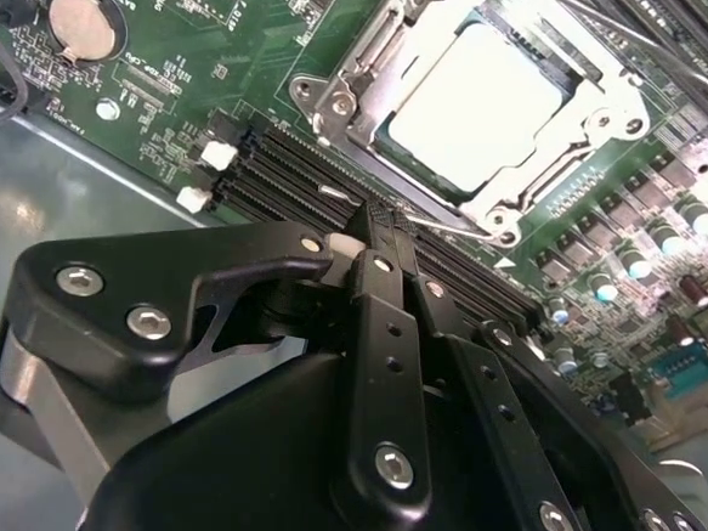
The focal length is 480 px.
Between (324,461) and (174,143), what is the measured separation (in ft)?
0.459

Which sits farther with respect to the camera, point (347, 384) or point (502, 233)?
point (502, 233)

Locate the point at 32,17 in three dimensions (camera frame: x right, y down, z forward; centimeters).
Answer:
(-10.1, -7.8, 14.6)

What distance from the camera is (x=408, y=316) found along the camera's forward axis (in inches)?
3.97

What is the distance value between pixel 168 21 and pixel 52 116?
0.058m

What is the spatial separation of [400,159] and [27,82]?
0.131 m

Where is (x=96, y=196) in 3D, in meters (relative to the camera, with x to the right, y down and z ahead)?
(-0.089, -0.024, 0.163)

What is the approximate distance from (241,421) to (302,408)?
0.011 meters

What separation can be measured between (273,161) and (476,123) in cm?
6.9

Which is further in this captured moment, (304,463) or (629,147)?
(629,147)

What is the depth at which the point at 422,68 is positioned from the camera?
0.145 meters

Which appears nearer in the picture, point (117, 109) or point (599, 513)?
point (599, 513)

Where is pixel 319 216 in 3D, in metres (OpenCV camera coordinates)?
(-0.013, -0.018, 0.183)

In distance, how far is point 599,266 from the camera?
0.630 ft

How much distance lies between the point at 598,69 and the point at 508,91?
29mm

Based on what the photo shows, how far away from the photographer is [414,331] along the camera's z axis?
9.7 cm

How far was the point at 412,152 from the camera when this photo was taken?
0.159 m

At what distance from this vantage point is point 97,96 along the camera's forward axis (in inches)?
6.38

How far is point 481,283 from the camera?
198 millimetres

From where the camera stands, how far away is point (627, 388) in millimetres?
223

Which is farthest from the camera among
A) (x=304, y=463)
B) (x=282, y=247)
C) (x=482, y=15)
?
(x=482, y=15)

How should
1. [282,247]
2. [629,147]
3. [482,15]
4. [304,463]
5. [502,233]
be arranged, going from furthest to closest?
[502,233]
[629,147]
[482,15]
[282,247]
[304,463]

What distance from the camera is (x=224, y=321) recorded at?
97 millimetres
